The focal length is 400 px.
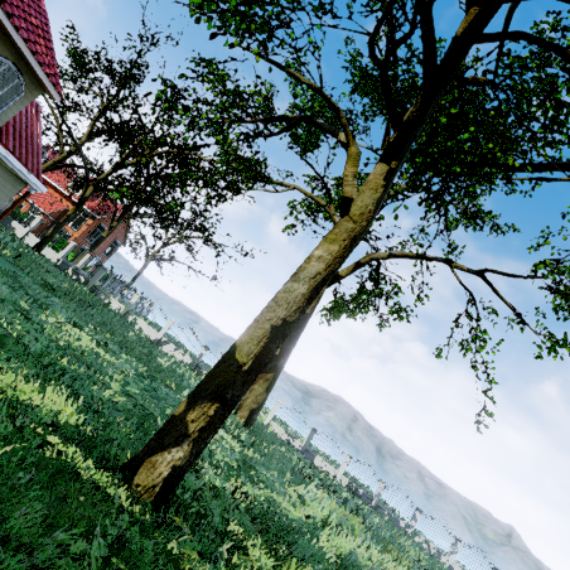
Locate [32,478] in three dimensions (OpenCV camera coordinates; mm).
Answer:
(-2743, 2064, 4796)

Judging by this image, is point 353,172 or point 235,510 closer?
point 235,510

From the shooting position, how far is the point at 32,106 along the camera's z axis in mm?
19959

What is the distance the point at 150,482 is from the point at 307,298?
12.2 ft

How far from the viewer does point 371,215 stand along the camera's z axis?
8.29 m

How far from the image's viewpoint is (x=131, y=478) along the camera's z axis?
6.28 m

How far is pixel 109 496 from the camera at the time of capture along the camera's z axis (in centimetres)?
567

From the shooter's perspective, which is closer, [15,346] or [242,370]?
[242,370]

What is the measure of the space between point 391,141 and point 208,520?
8.23 meters

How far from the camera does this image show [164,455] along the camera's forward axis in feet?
20.9

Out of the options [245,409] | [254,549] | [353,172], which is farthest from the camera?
[245,409]

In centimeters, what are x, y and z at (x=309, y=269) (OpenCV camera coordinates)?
(49, -35, 772)

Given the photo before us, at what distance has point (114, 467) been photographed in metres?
6.44

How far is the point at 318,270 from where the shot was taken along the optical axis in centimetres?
771

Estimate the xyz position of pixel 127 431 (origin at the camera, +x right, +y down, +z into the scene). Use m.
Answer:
(-3.01, 2.76, 8.31)

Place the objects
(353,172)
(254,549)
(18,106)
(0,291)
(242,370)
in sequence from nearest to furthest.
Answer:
(242,370)
(254,549)
(353,172)
(0,291)
(18,106)

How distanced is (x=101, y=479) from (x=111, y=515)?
75cm

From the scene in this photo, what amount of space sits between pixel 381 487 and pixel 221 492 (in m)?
24.0

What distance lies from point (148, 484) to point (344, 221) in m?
5.56

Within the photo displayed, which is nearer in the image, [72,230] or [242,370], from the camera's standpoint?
[242,370]

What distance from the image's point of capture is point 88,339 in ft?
46.9

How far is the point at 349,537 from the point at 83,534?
11.1 meters

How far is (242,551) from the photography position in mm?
7016
